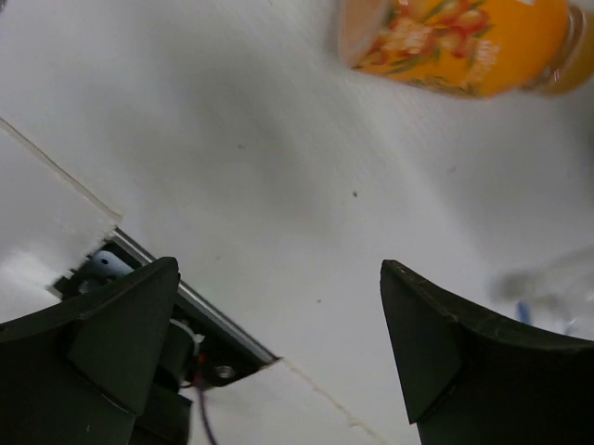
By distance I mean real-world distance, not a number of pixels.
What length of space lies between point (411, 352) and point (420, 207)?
6.69 inches

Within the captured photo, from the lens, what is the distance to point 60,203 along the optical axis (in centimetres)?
29.2

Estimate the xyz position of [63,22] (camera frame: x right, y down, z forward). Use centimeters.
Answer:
(-13.8, -12.4, 21.9)

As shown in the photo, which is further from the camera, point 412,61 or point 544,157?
point 544,157

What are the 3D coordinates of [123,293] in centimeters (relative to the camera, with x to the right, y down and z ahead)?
(-4.7, 1.9, 10.3)

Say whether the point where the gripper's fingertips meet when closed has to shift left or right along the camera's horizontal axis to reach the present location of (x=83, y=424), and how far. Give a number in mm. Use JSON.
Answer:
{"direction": "left", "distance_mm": 43}

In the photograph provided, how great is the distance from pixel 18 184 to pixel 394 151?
28.9cm

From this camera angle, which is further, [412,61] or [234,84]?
[234,84]

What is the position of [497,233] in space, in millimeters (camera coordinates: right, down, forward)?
(153, 5, 267)

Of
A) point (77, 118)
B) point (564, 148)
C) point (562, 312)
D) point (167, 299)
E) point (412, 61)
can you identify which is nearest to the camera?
point (167, 299)

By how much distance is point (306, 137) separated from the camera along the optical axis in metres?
0.243

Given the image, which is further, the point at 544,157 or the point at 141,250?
the point at 141,250

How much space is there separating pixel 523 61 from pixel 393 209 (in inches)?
4.74

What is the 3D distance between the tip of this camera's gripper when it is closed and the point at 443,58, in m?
0.123

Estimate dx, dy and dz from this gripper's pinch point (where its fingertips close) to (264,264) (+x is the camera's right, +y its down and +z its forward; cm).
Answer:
(-1.6, 1.6, 16.0)

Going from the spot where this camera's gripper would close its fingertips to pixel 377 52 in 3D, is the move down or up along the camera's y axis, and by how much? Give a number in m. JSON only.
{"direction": "up", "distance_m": 0.099}

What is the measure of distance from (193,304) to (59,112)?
0.628ft

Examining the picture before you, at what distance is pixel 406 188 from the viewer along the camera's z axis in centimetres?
25.5

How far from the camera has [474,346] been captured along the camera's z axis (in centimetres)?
7.3

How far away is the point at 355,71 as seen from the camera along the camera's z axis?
0.709 feet

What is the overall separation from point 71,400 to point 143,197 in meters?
0.225

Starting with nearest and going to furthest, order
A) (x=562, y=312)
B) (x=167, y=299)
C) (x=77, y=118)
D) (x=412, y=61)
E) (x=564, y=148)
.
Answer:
(x=167, y=299) < (x=412, y=61) < (x=564, y=148) < (x=77, y=118) < (x=562, y=312)

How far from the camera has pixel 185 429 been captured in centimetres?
26.4

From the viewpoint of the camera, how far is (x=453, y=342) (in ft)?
0.269

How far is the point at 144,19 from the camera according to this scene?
21.3 centimetres

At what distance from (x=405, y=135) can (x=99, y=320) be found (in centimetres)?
20.6

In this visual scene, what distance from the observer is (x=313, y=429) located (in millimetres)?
446
